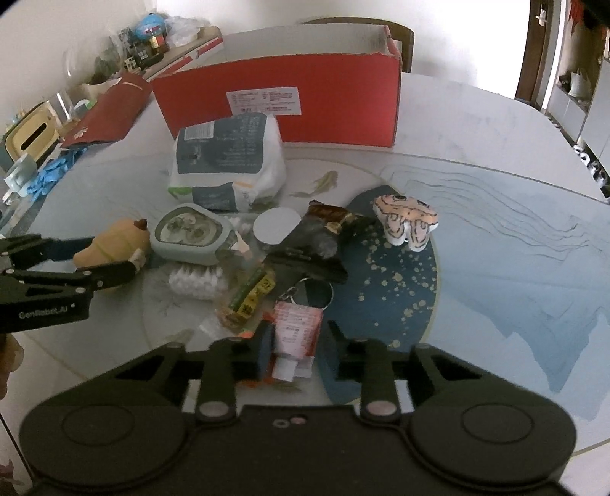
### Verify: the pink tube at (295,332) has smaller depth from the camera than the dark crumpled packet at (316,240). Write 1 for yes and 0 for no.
1

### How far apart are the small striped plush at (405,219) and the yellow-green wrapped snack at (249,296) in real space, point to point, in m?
0.121 m

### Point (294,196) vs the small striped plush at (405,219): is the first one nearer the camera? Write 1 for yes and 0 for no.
0

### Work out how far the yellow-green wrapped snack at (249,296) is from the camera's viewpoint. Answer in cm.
18.6 cm

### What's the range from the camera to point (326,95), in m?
0.248 m

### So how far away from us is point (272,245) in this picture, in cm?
21.1 cm

